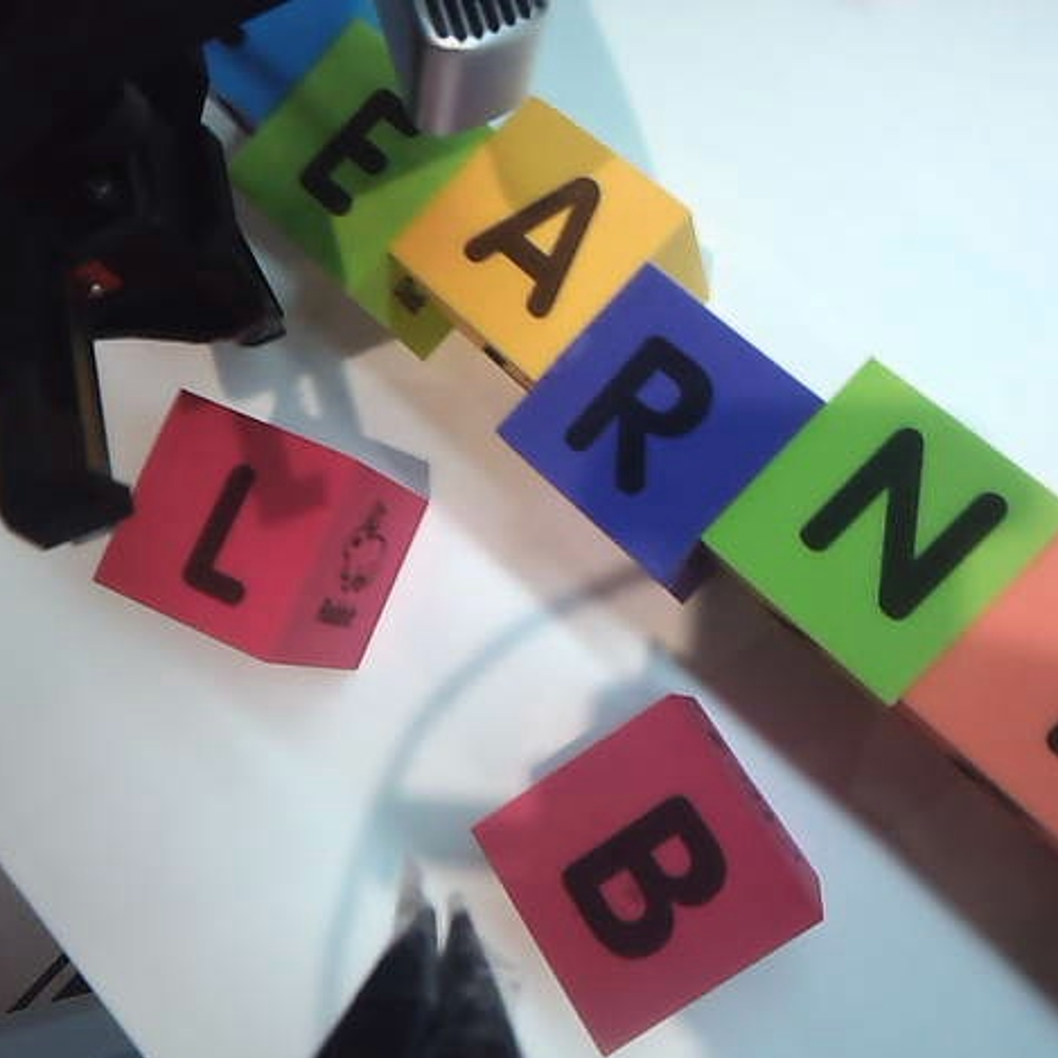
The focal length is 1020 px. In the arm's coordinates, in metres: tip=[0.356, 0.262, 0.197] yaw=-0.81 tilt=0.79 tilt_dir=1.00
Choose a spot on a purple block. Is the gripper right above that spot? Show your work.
Purple block: pixel (659, 411)
Where the gripper would land: (626, 841)
Offset right in the picture ≈ 0.008 m
Offset up in the picture ≈ 0.088 m
Picture right, in the arm's axes = (cos(yaw), sin(yaw)) = (cos(-0.81), sin(-0.81)) = (0.689, -0.724)
Picture up, in the arm's axes = (-sin(yaw), cos(yaw)) = (0.724, 0.689)
Move = offset right × picture right + offset up × picture up = 0.008 × (0.689, -0.724) + 0.088 × (0.724, 0.689) = (0.069, 0.055) m
Goal = tip + move = (0.356, 0.262) + (0.069, 0.055) = (0.425, 0.317) m
Length of the move = √(0.069² + 0.055²) = 0.088 m
Lined up (within 0.02 m)? 0.088 ≥ 0.02, so no
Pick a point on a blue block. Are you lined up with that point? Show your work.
Blue block: pixel (253, 73)
Where the gripper would land: (626, 841)
Offset right in the picture ≈ -0.093 m
Offset up in the picture ≈ 0.181 m
Picture right, in the arm's axes = (cos(yaw), sin(yaw)) = (cos(-0.81), sin(-0.81)) = (0.689, -0.724)
Picture up, in the arm's axes = (-sin(yaw), cos(yaw)) = (0.724, 0.689)
Move = offset right × picture right + offset up × picture up = -0.093 × (0.689, -0.724) + 0.181 × (0.724, 0.689) = (0.067, 0.192) m
Goal = tip + move = (0.356, 0.262) + (0.067, 0.192) = (0.423, 0.454) m
Length of the move = √(0.067² + 0.192²) = 0.203 m
Lined up (within 0.02 m)? 0.203 ≥ 0.02, so no
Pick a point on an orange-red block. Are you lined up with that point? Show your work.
Orange-red block: pixel (262, 540)
Where the gripper would land: (626, 841)
Offset right in the picture ≈ -0.084 m
Offset up in the picture ≈ 0.063 m
Picture right, in the arm's axes = (cos(yaw), sin(yaw)) = (cos(-0.81), sin(-0.81)) = (0.689, -0.724)
Picture up, in the arm's axes = (-sin(yaw), cos(yaw)) = (0.724, 0.689)
Move = offset right × picture right + offset up × picture up = -0.084 × (0.689, -0.724) + 0.063 × (0.724, 0.689) = (-0.012, 0.104) m
Goal = tip + move = (0.356, 0.262) + (-0.012, 0.104) = (0.344, 0.366) m
Length of the move = √((-0.012)² + 0.104²) = 0.105 m
Lined up (within 0.02 m)? 0.105 ≥ 0.02, so no
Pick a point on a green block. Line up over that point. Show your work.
Green block: pixel (885, 598)
Where the gripper would land: (626, 841)
Offset right in the picture ≈ 0.051 m
Offset up in the picture ≈ 0.048 m
Picture right, in the arm's axes = (cos(yaw), sin(yaw)) = (cos(-0.81), sin(-0.81)) = (0.689, -0.724)
Picture up, in the arm's axes = (-sin(yaw), cos(yaw)) = (0.724, 0.689)
Move = offset right × picture right + offset up × picture up = 0.051 × (0.689, -0.724) + 0.048 × (0.724, 0.689) = (0.070, -0.004) m
Goal = tip + move = (0.356, 0.262) + (0.070, -0.004) = (0.426, 0.258) m
Length of the move = √(0.070² + (-0.004)²) = 0.070 m
Lined up before the move (within 0.02 m)? 0.070 ≥ 0.02, so no
